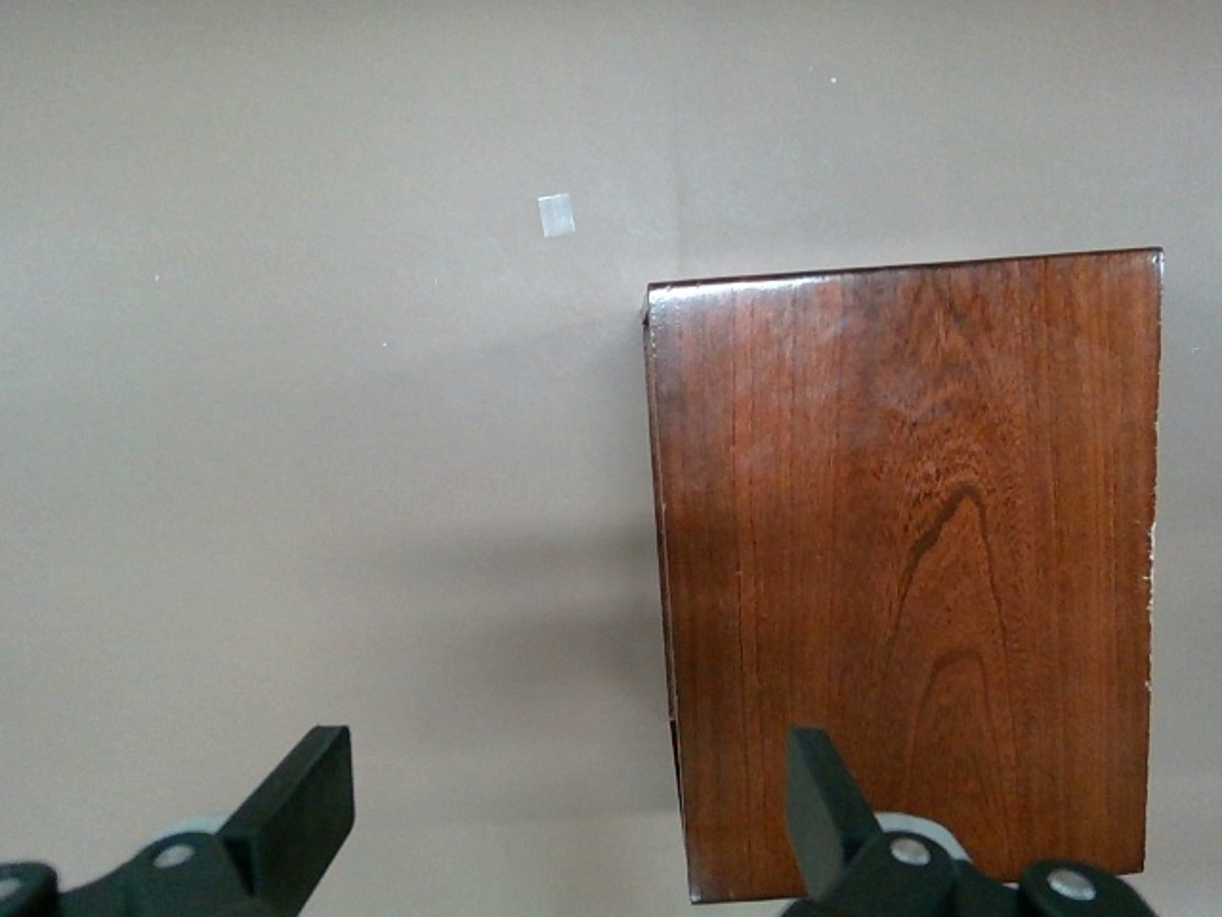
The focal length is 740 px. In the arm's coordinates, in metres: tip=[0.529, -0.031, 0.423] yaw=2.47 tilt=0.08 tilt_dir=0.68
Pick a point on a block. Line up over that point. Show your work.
Block: at (905, 453)
Spot straight below the gripper: (613, 455)
Error right in the picture ≈ 0.154 m
Error up in the picture ≈ 0.030 m
Picture right, in the arm's axes = (cos(yaw), sin(yaw)) = (cos(2.47), sin(2.47)) = (-0.783, 0.622)
Picture up, in the arm's axes = (-sin(yaw), cos(yaw)) = (-0.622, -0.783)
Move = error right × picture right + error up × picture up = 0.154 × (-0.783, 0.622) + 0.030 × (-0.622, -0.783) = (-0.139, 0.072) m
Goal = tip + move = (0.529, -0.031) + (-0.139, 0.072) = (0.390, 0.041) m
Distance to move = √((-0.139)² + 0.072²) = 0.157 m
Lined up to begin with (within 0.02 m)? 0.157 ≥ 0.02, so no
